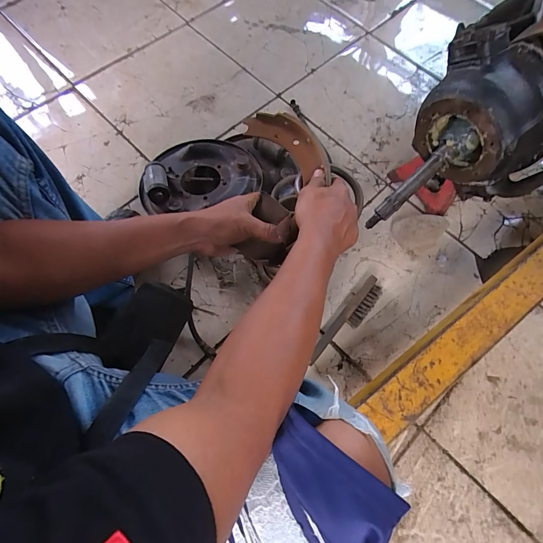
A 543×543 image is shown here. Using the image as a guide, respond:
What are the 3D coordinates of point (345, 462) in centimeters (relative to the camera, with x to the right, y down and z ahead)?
(5.4, 13.7, 23.5)

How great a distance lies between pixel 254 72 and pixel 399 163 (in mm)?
484

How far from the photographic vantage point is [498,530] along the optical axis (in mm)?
599

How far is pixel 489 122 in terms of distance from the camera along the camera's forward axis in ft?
1.45

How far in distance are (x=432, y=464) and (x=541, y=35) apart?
2.519 feet

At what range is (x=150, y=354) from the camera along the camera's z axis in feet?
1.27

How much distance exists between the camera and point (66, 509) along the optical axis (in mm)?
143

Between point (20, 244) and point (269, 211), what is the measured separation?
0.29 m

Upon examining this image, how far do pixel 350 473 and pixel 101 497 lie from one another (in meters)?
0.16

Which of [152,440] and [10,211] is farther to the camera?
[10,211]

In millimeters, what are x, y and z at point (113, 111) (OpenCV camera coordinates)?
(-413, -416, 848)

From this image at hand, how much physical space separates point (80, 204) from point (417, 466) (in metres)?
0.77

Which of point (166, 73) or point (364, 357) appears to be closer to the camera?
point (364, 357)

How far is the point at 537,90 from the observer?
435 mm

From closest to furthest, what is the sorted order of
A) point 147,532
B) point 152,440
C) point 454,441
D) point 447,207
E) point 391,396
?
1. point 147,532
2. point 152,440
3. point 391,396
4. point 454,441
5. point 447,207

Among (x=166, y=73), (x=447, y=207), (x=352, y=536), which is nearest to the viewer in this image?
(x=352, y=536)

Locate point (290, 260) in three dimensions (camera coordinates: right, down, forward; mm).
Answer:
(19, -12, 336)

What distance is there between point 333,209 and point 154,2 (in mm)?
990

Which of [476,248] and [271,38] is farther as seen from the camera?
[271,38]

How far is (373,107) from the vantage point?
0.91 meters

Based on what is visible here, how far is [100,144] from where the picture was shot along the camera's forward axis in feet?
2.68

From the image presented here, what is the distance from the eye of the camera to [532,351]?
28.13 inches

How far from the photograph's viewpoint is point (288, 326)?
0.911ft
